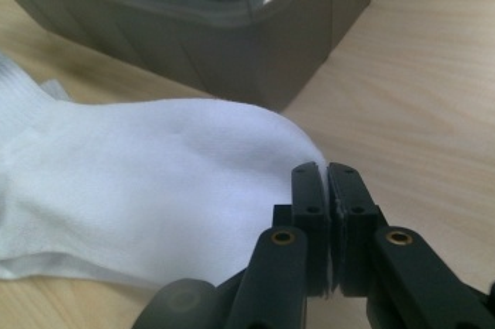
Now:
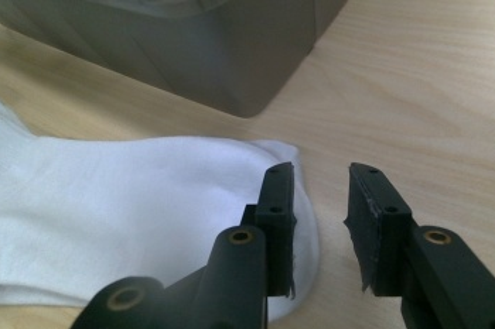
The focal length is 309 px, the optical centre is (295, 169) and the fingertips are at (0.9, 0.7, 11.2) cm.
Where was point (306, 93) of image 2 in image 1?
[321, 96]
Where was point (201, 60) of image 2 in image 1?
[240, 63]
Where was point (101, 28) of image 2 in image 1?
[151, 35]
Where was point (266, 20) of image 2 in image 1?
[294, 33]
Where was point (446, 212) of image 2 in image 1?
[441, 195]
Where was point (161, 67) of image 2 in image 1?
[200, 68]
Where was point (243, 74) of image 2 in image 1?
[273, 77]
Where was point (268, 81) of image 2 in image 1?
[290, 84]
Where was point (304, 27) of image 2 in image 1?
[323, 40]
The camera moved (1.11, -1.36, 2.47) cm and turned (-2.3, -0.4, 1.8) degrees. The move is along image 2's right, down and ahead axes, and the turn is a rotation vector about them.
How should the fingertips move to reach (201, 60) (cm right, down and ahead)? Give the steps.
Same point in image 1: (240, 63)
Lens distortion: small
Without the rotation = (240, 63) rotated by (2.3, 0.4, -1.8) degrees = (238, 51)
Disparity in x = 238 - 201 = 37 px
Pixels from centre = 238 - 295 = -57 px
Depth = (focal length · move right - pixels from centre · move ahead) / disparity = (309 · 1.11 - (-57) · 2.47) / 37 = (342.99 - (-140.79)) / 37 = 483.78 / 37 = 13.1 cm
Right of the camera = (x - centre x) · depth / focal length = (201 - 295) · 13.1 / 309 = -4.0 cm
Down from the camera = (y - centre y) · depth / focal length = (60 - 169) · 13.1 / 309 = -4.6 cm
From the fingertips = (right, down, depth) - fingertips = (-4.0, -4.6, 13.1) - (0.9, 0.7, 11.2) = (-4.9, -5.3, 1.9) cm
Between the fingers? no
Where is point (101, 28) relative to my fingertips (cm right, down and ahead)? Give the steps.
Same point in image 1: (151, 35)
Lens distortion: small
Without the rotation = (151, 35) rotated by (2.3, 0.4, -1.8) degrees = (147, 25)
Disparity in x = 147 - 101 = 46 px
Pixels from centre = 147 - 295 = -148 px
Depth = (focal length · move right - pixels from centre · move ahead) / disparity = (309 · 1.11 - (-148) · 2.47) / 46 = (342.99 - (-365.56)) / 46 = 708.55 / 46 = 15.4 cm
Right of the camera ≈ -9.8 cm
Down from the camera ≈ -7.1 cm
From the fingertips = (right, down, depth) - fingertips = (-9.8, -7.1, 15.4) - (0.9, 0.7, 11.2) = (-10.7, -7.8, 4.2) cm
Between the fingers? no
